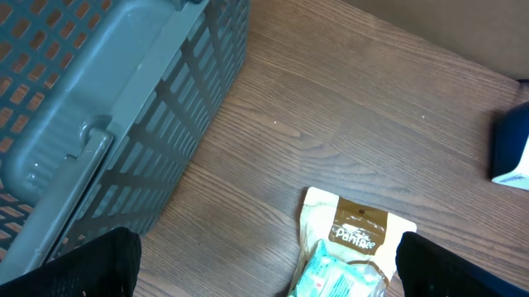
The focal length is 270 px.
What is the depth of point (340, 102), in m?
0.435
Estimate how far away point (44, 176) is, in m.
0.390
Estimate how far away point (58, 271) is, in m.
0.064
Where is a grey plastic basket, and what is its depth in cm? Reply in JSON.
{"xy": [120, 68], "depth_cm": 42.7}
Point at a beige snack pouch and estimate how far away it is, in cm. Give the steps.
Location: (359, 231)
Edge pixels: (300, 241), (393, 272)
Size in the image = √((393 − 300)² + (272 − 241)²) = 98 px
Real size ≈ 12.8 cm
Distance = focal length × real size / size in the image = 270 × 12.8 / 98 = 35.3 cm
